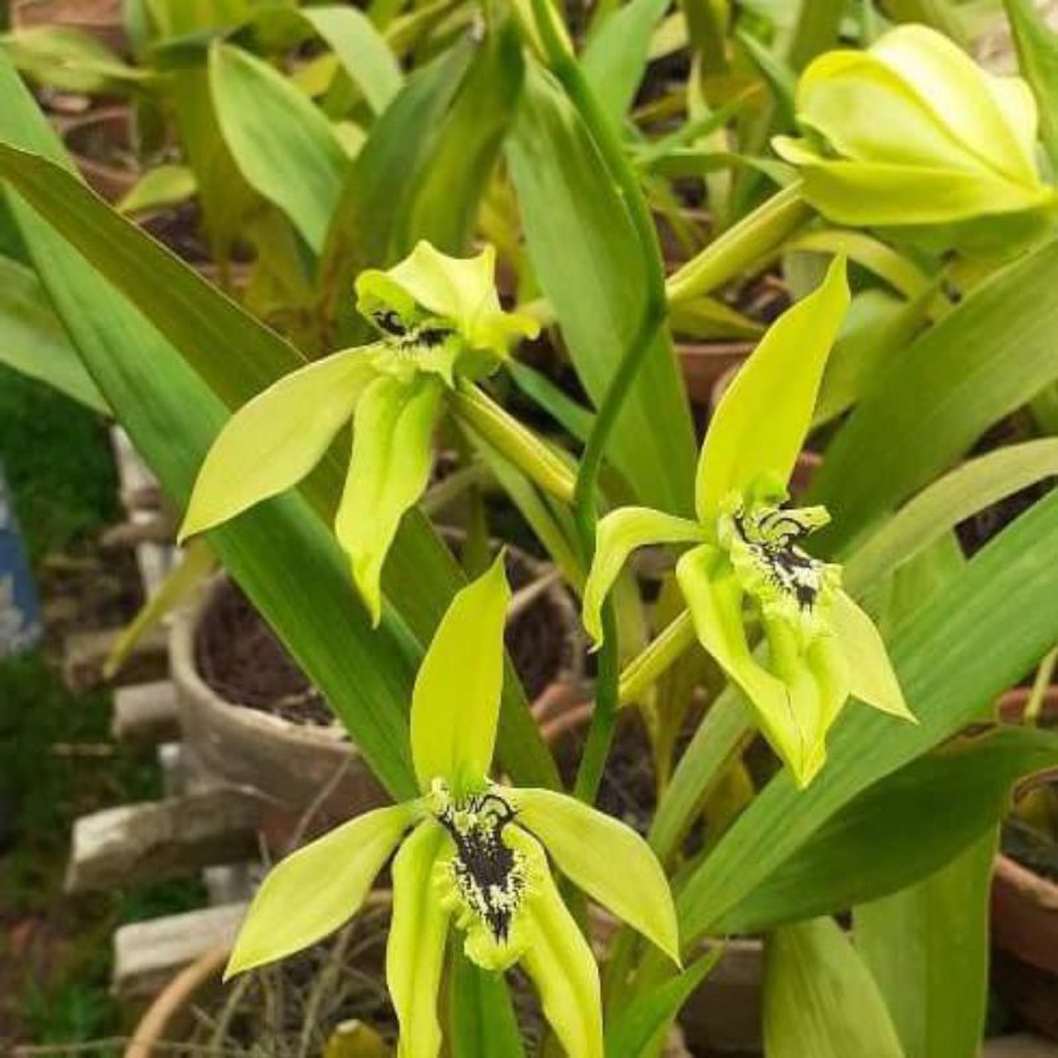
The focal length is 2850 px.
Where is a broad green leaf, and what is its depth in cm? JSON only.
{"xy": [598, 291], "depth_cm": 73.3}
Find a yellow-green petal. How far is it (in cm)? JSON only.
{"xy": [773, 398], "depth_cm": 55.8}
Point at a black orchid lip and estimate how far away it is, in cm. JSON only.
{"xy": [486, 860], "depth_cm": 54.9}
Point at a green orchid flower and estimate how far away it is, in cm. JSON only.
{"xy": [766, 549], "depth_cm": 54.6}
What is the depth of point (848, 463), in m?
0.68
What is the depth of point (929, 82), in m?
0.56
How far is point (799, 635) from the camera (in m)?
0.53
